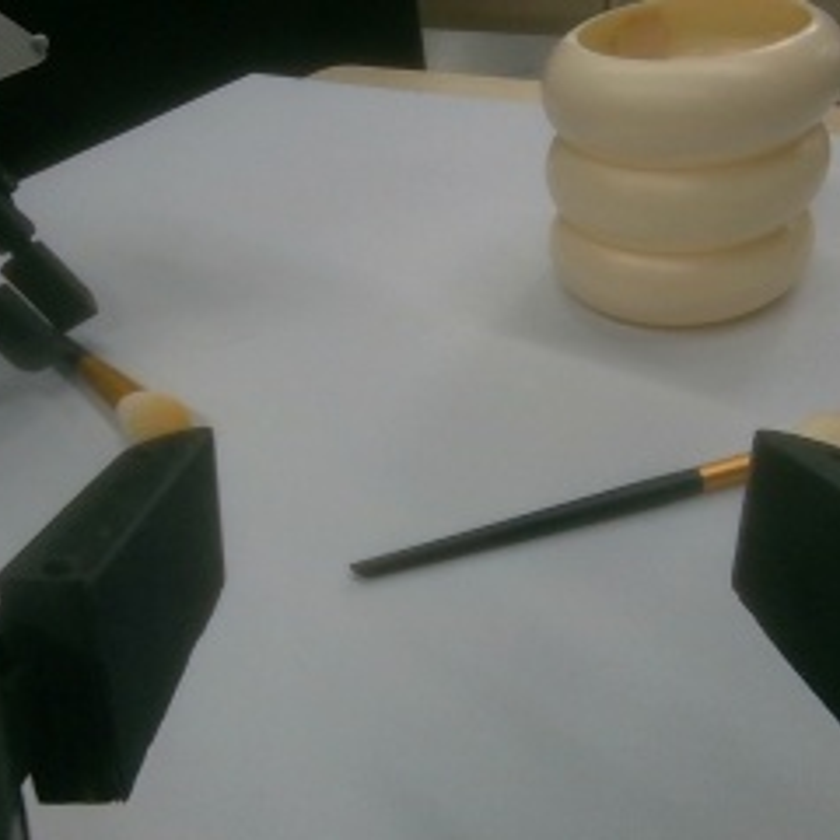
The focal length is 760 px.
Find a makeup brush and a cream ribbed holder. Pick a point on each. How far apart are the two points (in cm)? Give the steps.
Makeup brush: pixel (586, 512), depth ~ 23.3 cm
Cream ribbed holder: pixel (691, 82), depth ~ 23.7 cm
Difference in the image plane ~ 13.8 cm
Depth difference = 23.7 - 23.3 = 0.4 cm
Total distance = sqrt(difference in the image plane**2 + depth difference**2) = sqrt(13.8**2 + 0.4**2) = 13.8 cm
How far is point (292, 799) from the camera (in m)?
0.18
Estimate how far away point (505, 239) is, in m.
0.38
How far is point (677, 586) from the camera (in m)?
0.21
